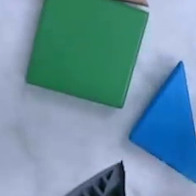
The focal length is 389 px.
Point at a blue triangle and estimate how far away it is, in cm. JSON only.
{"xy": [167, 128], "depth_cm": 14.0}
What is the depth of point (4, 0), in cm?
14.1
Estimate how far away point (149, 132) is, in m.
0.141
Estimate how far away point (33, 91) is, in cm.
14.6
